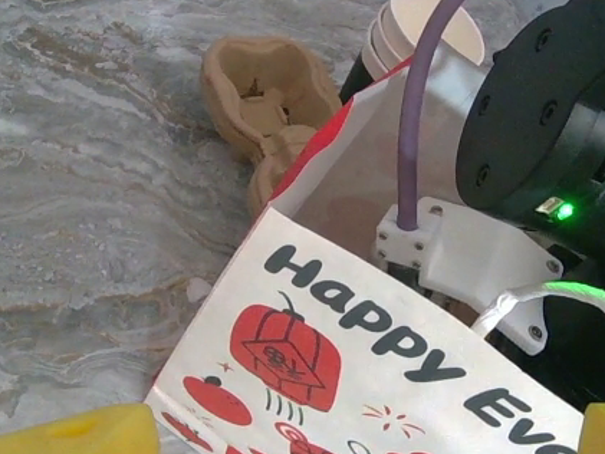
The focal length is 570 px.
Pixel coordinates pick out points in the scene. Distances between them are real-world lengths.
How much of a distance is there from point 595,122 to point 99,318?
13.21 inches

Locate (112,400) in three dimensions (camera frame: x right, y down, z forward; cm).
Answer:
(-11.6, 10.7, 36.0)

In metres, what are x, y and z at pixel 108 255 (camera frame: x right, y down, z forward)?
(-0.132, 0.019, 0.401)

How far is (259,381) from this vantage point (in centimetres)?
23.8

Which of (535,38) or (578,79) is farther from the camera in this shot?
(535,38)

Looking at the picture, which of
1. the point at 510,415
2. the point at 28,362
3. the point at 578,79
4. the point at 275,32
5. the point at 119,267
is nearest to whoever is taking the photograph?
the point at 578,79

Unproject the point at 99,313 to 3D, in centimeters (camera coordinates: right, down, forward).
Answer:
(-13.1, 5.7, 38.1)

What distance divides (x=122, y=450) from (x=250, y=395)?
0.174 m

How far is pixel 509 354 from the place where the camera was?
21.3cm

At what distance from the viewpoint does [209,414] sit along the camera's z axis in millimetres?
299

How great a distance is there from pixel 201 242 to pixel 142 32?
20.5 cm

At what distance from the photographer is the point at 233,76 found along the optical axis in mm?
463

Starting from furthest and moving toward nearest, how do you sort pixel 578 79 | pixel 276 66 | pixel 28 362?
pixel 276 66, pixel 28 362, pixel 578 79

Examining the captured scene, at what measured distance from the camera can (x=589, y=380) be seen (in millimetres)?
198

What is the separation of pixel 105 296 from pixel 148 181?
9.6cm

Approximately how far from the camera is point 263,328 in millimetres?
207

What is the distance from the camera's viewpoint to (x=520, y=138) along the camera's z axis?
13.7 cm

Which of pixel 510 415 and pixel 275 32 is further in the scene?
pixel 275 32

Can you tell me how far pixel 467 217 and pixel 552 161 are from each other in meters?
0.099

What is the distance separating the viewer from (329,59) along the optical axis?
22.80 inches

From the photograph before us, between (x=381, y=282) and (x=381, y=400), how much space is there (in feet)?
0.191

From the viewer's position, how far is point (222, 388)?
26.5 centimetres
